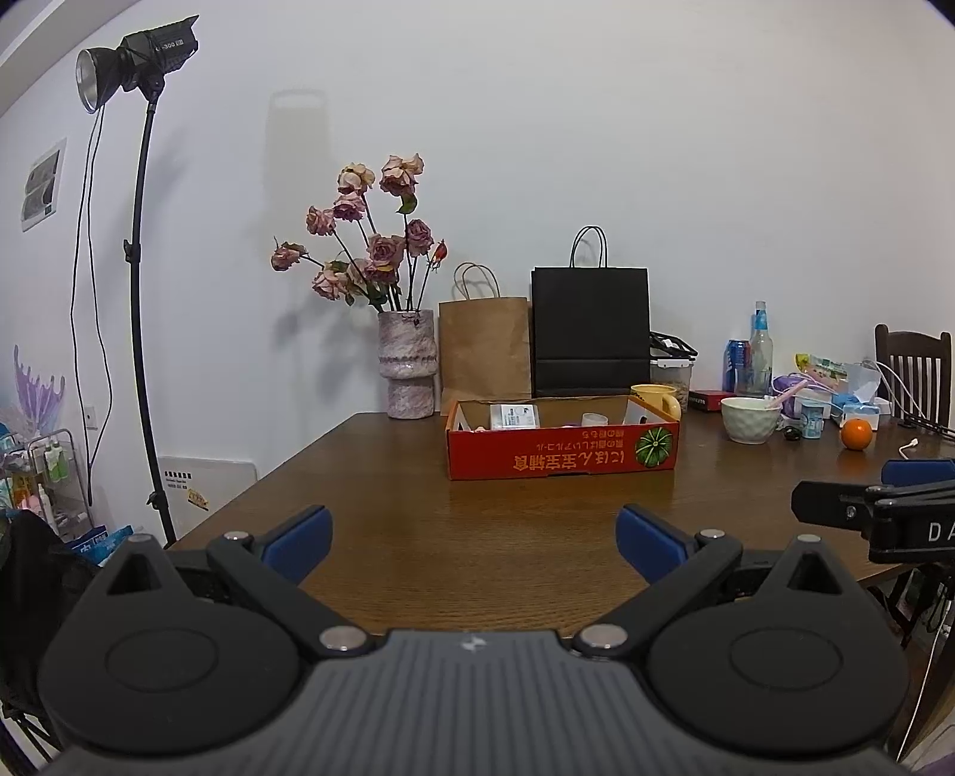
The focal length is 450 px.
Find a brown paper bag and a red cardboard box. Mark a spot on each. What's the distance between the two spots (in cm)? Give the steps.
Brown paper bag: at (482, 335), depth ≈ 100.4 cm
Red cardboard box: at (641, 437), depth ≈ 59.0 cm
Difference in the image plane ≈ 29.2 cm
Depth difference = 100.4 - 59.0 = 41.4 cm
Straight-line distance = sqrt(difference in the image plane^2 + depth difference^2) = sqrt(29.2^2 + 41.4^2) = 50.7 cm
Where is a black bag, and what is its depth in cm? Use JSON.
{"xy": [591, 313], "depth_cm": 92.7}
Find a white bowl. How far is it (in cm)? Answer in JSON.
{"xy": [747, 421], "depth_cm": 67.3}
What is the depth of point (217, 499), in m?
1.20
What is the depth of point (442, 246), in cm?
82.6
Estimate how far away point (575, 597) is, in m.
0.33
